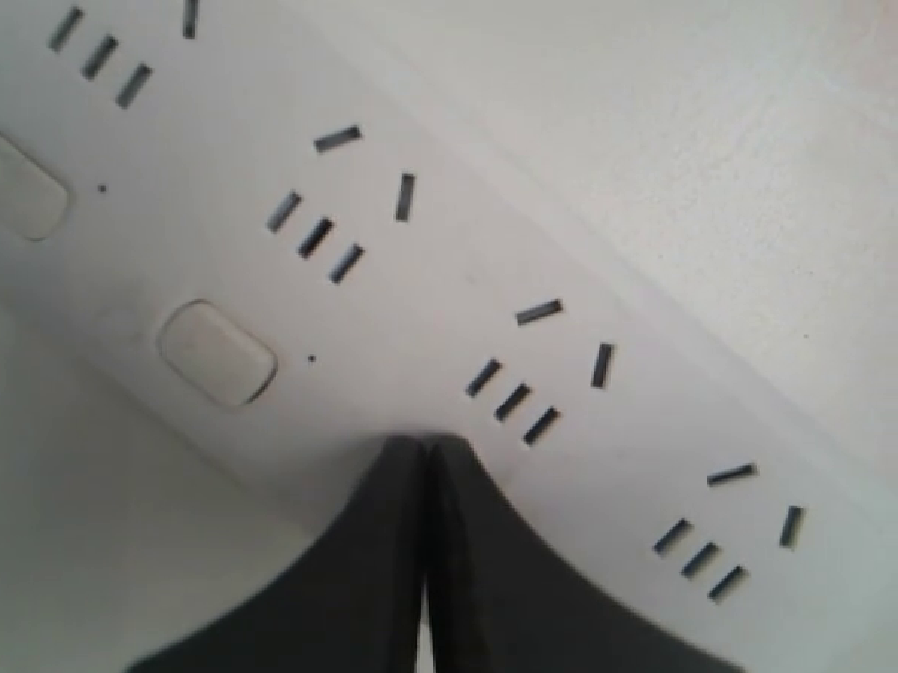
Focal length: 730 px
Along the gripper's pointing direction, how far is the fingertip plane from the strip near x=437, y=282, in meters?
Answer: 0.014 m
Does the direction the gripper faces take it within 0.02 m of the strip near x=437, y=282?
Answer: no
